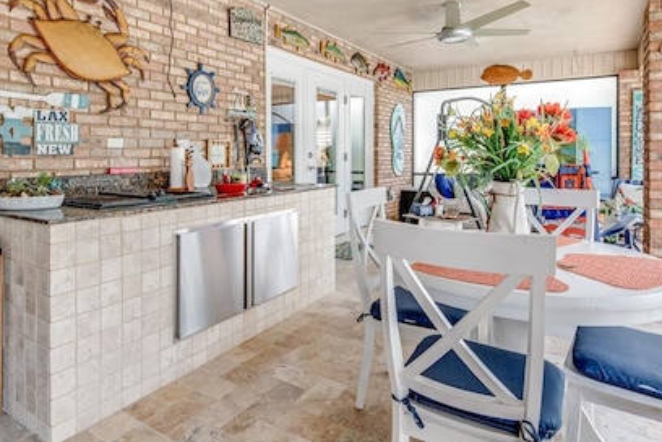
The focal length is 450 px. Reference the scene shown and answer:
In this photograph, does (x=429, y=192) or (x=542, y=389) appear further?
(x=429, y=192)

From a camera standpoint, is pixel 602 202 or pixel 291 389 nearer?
pixel 291 389

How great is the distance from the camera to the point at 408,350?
9.54ft

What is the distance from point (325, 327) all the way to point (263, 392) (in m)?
0.88

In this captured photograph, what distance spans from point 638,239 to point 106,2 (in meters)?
5.29

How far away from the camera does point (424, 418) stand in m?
1.40

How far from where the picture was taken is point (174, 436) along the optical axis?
198 centimetres

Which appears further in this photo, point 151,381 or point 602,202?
point 602,202

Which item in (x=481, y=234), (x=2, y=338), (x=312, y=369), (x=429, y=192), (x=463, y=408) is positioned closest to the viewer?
(x=481, y=234)

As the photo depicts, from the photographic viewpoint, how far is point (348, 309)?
3472mm

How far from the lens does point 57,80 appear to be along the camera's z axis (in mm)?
2453

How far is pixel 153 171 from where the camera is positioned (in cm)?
310

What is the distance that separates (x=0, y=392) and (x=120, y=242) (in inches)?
32.7

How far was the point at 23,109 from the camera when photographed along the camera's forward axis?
7.61 ft

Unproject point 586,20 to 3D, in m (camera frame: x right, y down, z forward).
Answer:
(2.70, -2.13, 4.74)

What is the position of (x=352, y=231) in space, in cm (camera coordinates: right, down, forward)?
(11, 5, 233)

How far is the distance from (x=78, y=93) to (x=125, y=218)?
103cm

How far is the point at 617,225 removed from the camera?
425cm

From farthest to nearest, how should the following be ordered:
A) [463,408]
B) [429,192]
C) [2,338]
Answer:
[429,192], [2,338], [463,408]

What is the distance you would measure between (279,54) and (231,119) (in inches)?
42.4

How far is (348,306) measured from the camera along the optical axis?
139 inches

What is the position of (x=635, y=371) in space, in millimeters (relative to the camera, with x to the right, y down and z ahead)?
(918, 446, 1472)

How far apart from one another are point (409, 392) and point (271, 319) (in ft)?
6.10
